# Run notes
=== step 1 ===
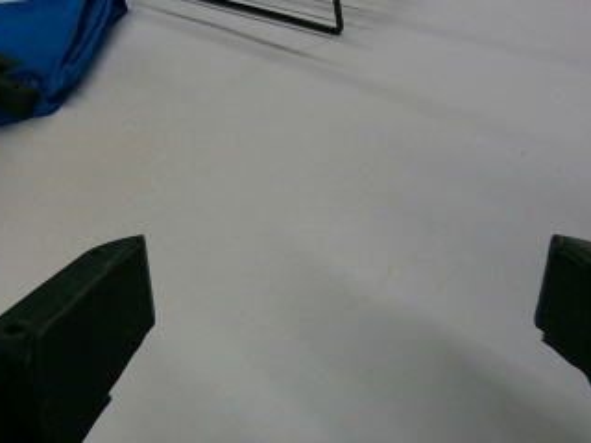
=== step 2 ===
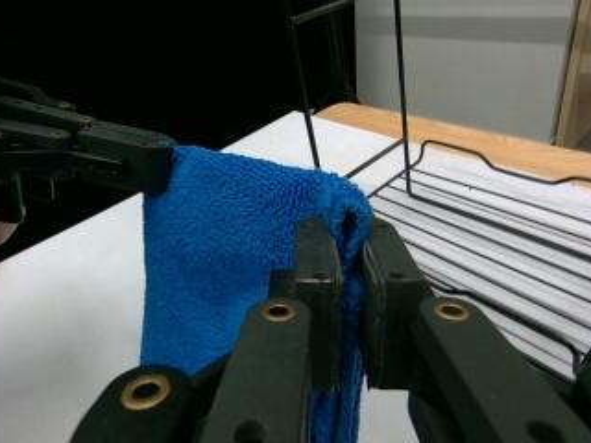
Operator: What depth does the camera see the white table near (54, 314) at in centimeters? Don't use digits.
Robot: thirty-seven centimetres
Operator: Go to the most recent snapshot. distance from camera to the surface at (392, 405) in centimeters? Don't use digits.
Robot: twenty-four centimetres
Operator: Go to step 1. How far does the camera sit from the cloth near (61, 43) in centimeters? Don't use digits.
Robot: thirty centimetres
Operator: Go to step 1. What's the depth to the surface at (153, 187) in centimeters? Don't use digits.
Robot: twenty centimetres
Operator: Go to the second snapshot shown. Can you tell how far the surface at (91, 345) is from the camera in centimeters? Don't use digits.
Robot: thirty-three centimetres
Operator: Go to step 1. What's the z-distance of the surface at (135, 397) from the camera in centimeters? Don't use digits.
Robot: fourteen centimetres
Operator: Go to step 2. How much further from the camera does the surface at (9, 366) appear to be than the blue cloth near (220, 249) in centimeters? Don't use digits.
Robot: sixteen centimetres
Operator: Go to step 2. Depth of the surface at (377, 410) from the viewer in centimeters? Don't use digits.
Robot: twenty-four centimetres
